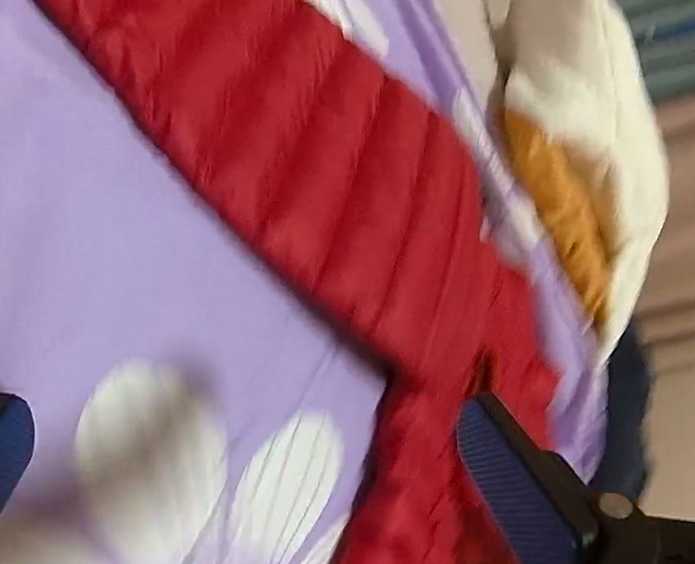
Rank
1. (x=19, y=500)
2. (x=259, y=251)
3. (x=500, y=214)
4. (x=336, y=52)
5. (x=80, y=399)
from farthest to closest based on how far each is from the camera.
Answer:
(x=500, y=214)
(x=336, y=52)
(x=259, y=251)
(x=80, y=399)
(x=19, y=500)

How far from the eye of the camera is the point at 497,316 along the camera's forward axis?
427 mm

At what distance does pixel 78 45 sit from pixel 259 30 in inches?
3.64

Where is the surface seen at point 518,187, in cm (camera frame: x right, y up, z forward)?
(19.1, 10.0, 53.4)

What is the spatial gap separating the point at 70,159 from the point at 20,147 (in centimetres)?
1.9

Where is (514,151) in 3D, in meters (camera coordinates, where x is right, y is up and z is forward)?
(0.180, 0.133, 0.507)

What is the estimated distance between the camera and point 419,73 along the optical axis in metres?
0.486

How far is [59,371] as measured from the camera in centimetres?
13.0

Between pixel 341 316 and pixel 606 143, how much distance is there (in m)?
0.440

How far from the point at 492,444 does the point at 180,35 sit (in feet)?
0.595

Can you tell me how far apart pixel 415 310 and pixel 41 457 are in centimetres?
18.3

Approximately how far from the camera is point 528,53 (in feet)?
1.679

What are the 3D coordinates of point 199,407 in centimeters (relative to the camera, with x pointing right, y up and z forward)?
(-5.2, -4.6, 17.5)

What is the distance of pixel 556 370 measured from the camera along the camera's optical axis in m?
0.625

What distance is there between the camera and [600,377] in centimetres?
65.0

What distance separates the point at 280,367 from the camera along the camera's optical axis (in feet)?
0.716

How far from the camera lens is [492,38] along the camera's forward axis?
55.1 centimetres

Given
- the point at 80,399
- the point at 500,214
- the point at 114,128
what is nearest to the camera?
the point at 80,399

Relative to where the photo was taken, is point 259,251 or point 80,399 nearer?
point 80,399

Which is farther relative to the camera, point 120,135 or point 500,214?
point 500,214

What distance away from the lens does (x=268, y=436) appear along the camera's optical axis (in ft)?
0.666

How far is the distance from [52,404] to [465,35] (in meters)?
0.528

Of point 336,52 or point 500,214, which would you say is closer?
point 336,52
